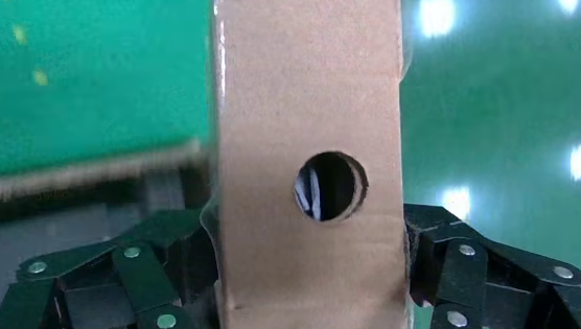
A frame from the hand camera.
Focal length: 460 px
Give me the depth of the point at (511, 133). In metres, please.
0.550m
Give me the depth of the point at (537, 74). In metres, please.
0.551m
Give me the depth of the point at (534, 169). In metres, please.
0.558m
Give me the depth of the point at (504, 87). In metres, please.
0.544m
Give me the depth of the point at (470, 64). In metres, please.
0.532m
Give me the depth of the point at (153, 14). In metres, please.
0.516m
